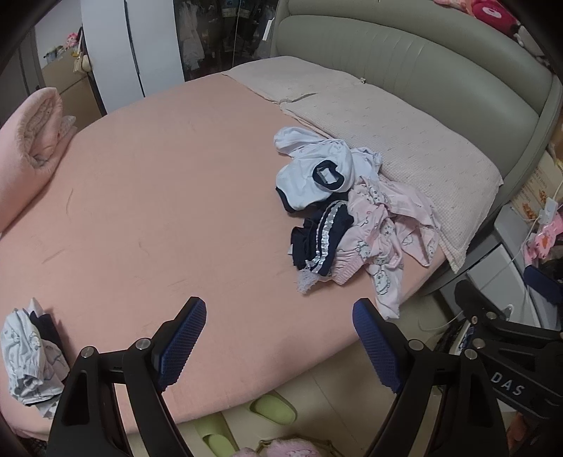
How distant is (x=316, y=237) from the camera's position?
0.972ft

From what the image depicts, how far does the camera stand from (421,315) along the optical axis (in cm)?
67.9

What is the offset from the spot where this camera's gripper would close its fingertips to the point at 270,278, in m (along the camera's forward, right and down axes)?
(0.186, -0.012, 0.022)

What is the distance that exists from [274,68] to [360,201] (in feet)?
2.944

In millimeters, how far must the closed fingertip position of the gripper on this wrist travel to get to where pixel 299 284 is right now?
179

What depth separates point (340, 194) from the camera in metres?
0.358

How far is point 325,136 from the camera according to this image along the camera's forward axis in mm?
528

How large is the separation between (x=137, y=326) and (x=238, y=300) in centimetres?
17.3

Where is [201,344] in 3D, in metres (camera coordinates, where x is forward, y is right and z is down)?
(0.262, -0.106, 0.145)

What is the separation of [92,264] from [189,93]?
0.868 metres

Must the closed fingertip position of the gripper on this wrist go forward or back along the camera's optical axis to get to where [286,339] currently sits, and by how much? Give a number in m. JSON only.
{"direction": "forward", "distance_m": 0.138}

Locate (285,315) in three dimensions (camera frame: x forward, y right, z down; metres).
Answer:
(0.286, 0.010, 0.104)

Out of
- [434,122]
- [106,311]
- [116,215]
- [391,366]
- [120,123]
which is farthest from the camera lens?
[120,123]

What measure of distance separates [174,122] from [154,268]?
0.552 meters

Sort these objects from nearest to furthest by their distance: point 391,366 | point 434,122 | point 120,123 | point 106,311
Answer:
point 391,366 → point 106,311 → point 434,122 → point 120,123

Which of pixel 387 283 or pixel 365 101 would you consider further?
pixel 365 101

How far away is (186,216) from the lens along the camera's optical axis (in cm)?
38.2

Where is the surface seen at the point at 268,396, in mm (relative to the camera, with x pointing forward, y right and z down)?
(561, -32, 497)

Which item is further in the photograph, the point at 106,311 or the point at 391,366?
the point at 106,311

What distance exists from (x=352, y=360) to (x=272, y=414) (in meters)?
0.340

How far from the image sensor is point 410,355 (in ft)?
0.208

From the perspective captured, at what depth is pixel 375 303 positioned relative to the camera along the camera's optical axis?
0.971ft

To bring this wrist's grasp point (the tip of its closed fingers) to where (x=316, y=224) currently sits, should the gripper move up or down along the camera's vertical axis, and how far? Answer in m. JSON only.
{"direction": "up", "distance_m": 0.057}

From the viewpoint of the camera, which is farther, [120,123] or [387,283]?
[120,123]

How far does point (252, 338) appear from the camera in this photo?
270mm

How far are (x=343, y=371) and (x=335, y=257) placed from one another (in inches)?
23.25

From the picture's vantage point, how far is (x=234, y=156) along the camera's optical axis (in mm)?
476
